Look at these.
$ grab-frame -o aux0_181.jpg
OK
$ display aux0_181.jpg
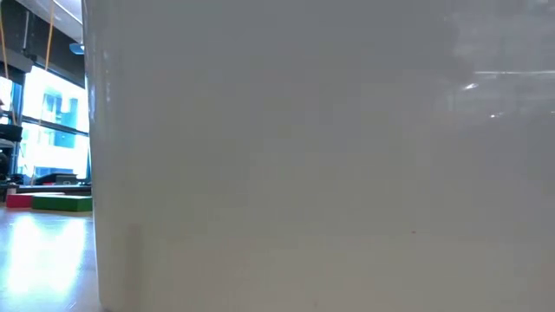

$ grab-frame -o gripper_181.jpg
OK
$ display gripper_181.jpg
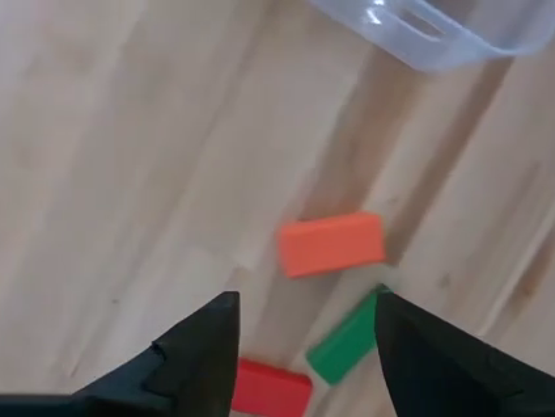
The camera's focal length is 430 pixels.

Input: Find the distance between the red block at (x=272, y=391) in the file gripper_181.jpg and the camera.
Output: Around 28.9 centimeters.
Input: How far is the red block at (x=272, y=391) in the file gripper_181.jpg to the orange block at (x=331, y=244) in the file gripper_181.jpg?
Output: Around 11.0 centimeters.
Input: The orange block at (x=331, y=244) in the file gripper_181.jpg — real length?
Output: Around 6.7 centimeters.
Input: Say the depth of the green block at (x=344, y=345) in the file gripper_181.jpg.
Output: Around 28.8 centimeters.
